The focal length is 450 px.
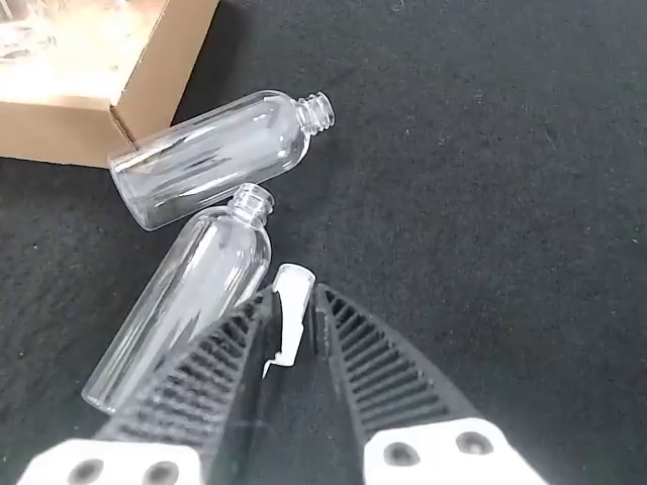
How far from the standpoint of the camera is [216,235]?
0.563ft

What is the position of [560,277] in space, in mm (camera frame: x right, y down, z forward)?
(108, 16, 215)

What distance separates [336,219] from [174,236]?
0.275 feet

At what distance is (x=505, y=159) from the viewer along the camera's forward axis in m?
0.246

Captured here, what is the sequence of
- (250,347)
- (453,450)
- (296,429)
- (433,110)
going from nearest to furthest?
(453,450), (250,347), (296,429), (433,110)

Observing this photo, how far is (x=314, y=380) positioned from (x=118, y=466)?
0.131 meters

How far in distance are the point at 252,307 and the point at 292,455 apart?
0.091m

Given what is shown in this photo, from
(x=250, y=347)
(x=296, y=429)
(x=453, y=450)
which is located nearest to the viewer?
(x=453, y=450)

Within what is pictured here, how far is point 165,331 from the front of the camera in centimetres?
16.5

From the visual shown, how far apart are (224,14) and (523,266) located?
0.824ft

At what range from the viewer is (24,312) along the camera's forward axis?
0.221m

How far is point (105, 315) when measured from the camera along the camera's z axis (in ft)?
0.715

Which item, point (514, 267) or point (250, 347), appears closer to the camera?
point (250, 347)

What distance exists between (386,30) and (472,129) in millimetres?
95

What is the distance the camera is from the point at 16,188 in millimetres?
255

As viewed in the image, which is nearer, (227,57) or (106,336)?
(106,336)

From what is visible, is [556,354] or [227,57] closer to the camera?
[556,354]

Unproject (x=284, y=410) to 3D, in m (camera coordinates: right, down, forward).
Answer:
(-0.020, 0.072, 0.195)

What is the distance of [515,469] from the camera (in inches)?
2.94

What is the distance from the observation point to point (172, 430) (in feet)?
0.279

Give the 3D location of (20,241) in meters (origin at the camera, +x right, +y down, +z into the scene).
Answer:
(-0.162, -0.001, 0.239)

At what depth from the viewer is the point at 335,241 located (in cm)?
22.9

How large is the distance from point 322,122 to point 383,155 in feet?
0.130
